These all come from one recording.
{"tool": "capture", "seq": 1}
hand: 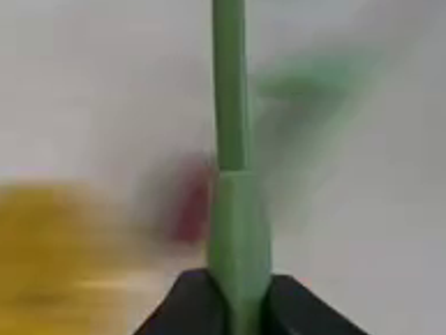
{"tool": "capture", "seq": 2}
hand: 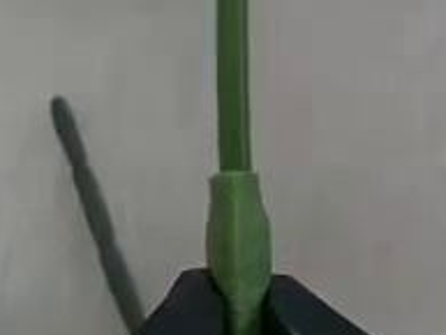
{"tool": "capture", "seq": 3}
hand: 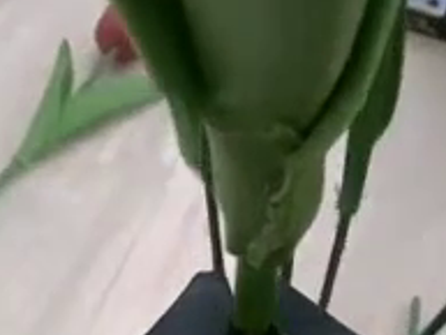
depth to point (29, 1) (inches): 19.5
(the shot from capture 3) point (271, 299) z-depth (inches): 3.7
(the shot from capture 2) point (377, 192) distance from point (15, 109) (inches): 3.8
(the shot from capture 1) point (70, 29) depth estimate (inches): 13.9
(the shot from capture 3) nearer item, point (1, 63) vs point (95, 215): point (95, 215)
